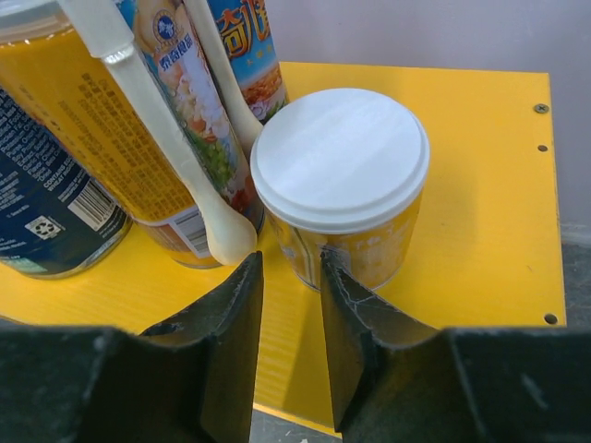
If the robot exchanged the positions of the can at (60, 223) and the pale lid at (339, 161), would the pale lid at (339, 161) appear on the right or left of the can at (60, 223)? left
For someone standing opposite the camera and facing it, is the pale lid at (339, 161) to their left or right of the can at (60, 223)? left
